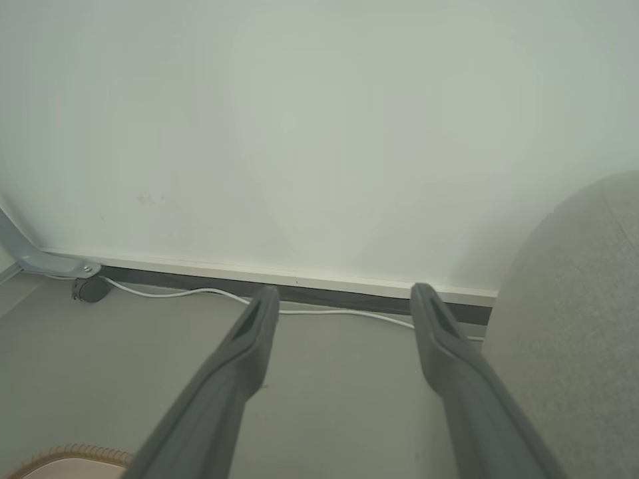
which nearer the point at (511, 114) or the point at (335, 259) - the point at (511, 114)
which nearer the point at (585, 416) or the point at (284, 78) - the point at (585, 416)
which nearer the point at (17, 275) or the point at (311, 382) - the point at (311, 382)
